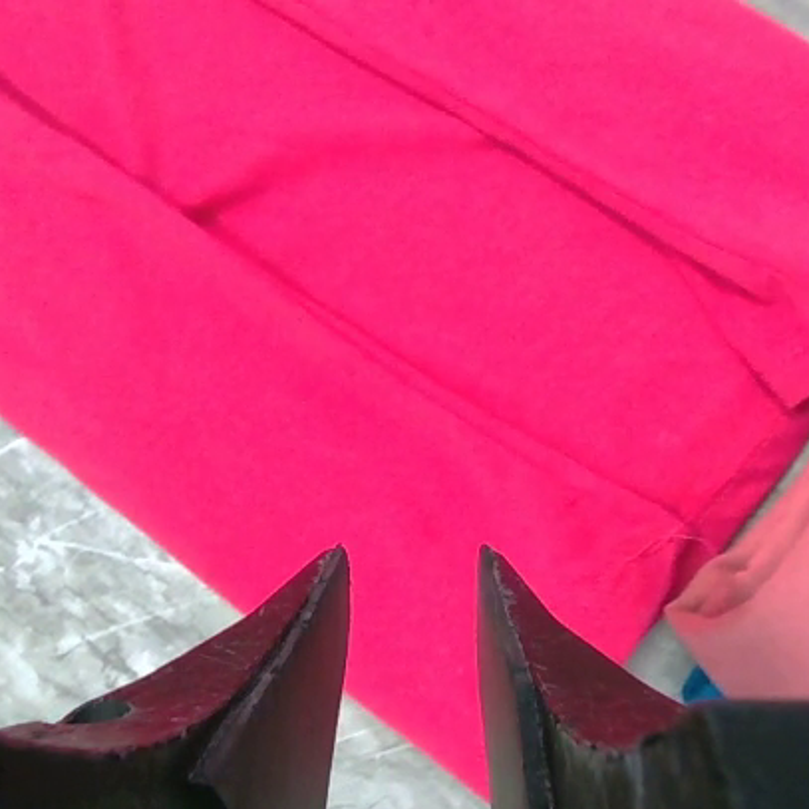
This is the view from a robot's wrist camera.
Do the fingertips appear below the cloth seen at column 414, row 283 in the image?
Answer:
Yes.
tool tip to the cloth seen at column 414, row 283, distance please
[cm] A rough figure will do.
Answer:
14cm.
